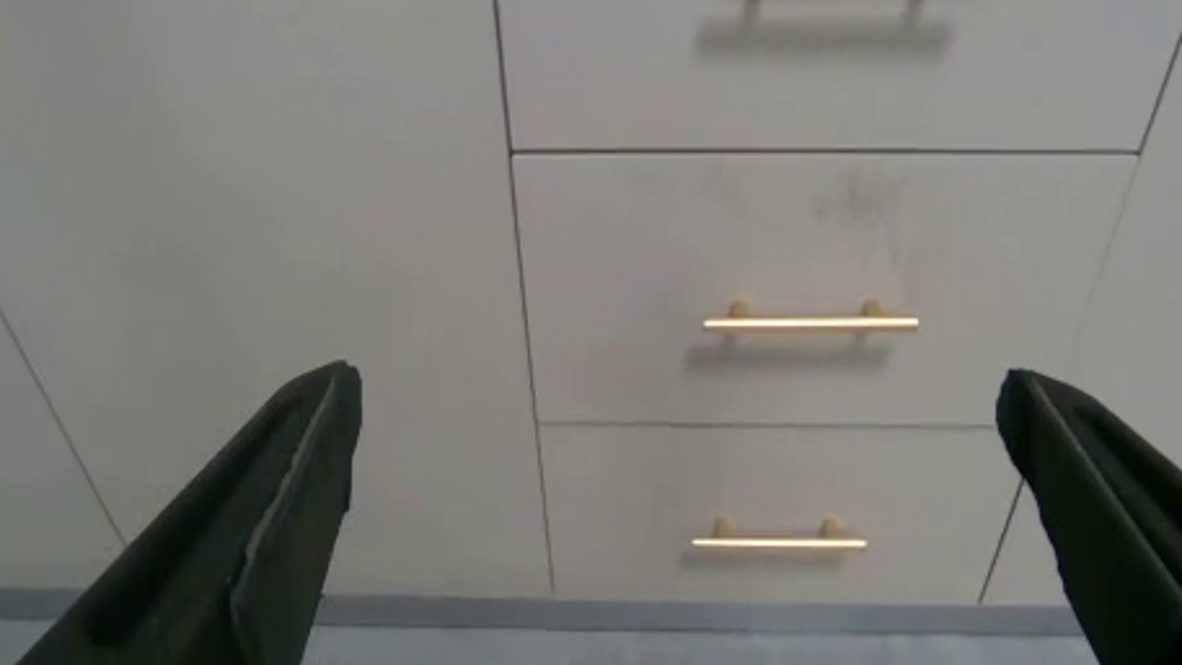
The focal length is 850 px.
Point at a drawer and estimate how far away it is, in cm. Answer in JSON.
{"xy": [660, 60], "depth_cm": 52.0}
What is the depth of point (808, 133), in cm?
54.7
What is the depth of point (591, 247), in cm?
60.3
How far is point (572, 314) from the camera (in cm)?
64.1
